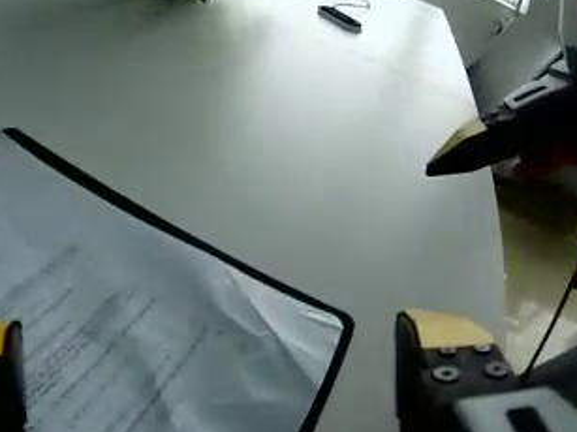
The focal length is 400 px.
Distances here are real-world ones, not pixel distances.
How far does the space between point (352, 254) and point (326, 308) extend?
0.06 metres

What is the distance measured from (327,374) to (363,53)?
23.10 inches

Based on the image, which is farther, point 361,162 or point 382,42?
point 382,42

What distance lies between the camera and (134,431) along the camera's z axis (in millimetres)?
159

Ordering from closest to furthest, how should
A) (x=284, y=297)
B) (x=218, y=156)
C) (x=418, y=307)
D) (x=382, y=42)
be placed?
(x=284, y=297)
(x=418, y=307)
(x=218, y=156)
(x=382, y=42)

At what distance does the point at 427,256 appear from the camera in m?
0.32

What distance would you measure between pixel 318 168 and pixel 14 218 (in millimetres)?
261

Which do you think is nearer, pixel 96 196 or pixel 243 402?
pixel 243 402

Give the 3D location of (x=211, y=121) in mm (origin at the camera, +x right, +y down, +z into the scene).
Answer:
(-75, -93, 374)

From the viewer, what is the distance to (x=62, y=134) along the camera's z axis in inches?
11.68

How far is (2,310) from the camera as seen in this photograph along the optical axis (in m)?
0.17

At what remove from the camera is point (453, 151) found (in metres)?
0.23

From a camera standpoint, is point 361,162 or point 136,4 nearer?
point 361,162

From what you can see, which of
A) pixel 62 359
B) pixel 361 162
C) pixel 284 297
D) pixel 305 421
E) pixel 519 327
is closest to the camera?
pixel 62 359

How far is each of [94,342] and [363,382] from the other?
154 mm

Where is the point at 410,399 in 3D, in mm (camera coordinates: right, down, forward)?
(32, 47, 89)

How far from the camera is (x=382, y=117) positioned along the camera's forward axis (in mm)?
482

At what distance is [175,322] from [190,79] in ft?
1.02

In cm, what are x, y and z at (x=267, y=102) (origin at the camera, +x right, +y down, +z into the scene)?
(-2.2, -12.6, 43.0)

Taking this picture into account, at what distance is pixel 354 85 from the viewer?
0.53m

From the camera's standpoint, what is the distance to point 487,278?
320 millimetres

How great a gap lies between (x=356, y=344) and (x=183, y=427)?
11.9cm

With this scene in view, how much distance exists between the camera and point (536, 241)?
1.82 m
